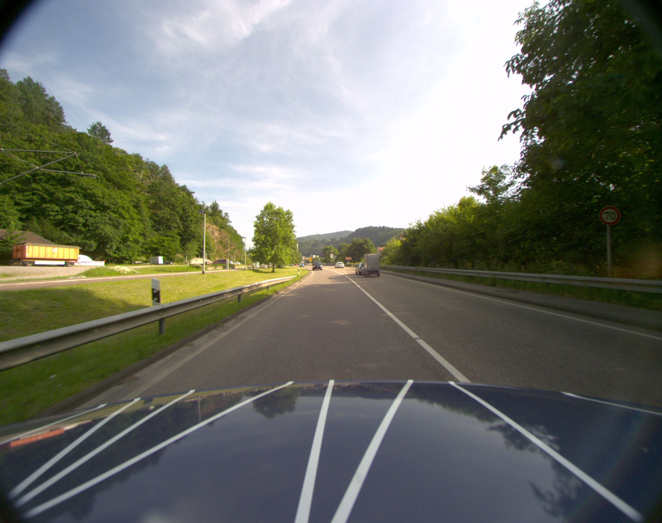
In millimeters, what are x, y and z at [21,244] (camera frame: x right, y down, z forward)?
(-48291, -3045, 36093)

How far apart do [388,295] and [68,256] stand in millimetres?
57213

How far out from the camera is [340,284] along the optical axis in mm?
17557

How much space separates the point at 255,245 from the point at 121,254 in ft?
143

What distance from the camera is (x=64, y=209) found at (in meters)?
49.7

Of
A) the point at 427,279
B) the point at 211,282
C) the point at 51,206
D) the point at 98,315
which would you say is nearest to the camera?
the point at 98,315

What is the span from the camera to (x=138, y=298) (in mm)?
8365

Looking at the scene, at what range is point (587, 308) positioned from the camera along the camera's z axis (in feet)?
21.6

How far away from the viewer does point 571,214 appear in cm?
923

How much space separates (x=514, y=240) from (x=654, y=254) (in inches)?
179

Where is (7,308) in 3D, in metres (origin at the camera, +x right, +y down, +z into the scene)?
(-7.19, 0.99, 5.14)

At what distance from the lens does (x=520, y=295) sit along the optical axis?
9239mm

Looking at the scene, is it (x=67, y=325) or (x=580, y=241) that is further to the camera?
(x=580, y=241)

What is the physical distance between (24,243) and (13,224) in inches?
575

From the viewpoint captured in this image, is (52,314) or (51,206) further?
(51,206)

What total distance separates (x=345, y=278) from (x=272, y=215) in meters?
24.3

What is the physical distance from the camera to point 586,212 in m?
9.41

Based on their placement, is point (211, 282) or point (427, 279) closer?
point (211, 282)

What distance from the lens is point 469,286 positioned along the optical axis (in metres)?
12.8

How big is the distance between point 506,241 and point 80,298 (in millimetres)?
17260

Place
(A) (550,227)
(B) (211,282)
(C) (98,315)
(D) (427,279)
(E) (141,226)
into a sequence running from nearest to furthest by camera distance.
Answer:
(C) (98,315) < (A) (550,227) < (B) (211,282) < (D) (427,279) < (E) (141,226)

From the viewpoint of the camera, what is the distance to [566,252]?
957 cm

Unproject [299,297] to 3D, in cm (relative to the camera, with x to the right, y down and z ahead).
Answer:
(-162, 163, 1134)
